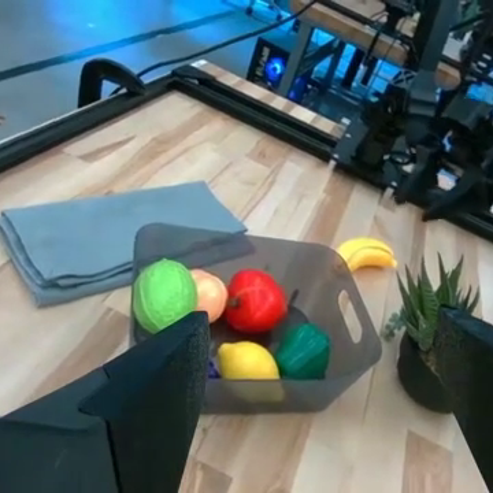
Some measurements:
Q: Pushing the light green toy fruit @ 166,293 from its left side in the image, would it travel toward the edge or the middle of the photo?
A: The middle.
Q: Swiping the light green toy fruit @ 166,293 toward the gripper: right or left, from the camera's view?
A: Right.
